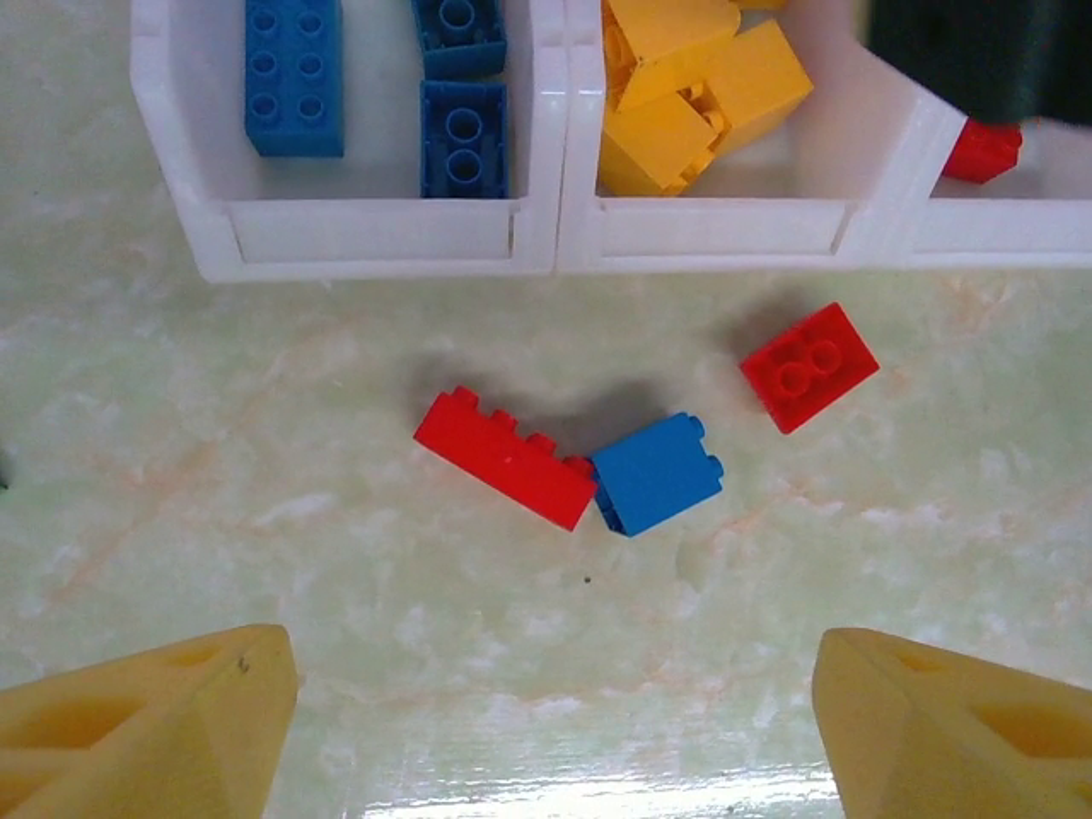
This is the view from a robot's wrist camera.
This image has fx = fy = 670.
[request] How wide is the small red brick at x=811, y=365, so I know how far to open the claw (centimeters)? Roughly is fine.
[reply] My estimate is 3 centimeters.
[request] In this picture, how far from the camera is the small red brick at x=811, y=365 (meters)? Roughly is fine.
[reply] 0.26 meters or so.
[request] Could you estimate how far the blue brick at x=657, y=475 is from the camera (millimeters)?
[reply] Roughly 236 millimeters from the viewpoint.
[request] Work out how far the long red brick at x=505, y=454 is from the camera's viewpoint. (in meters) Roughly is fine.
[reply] The depth is 0.23 meters.
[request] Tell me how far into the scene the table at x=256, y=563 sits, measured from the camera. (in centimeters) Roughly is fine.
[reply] Somewhere near 25 centimeters.
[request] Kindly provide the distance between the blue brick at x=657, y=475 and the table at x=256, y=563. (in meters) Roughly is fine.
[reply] roughly 0.15 meters
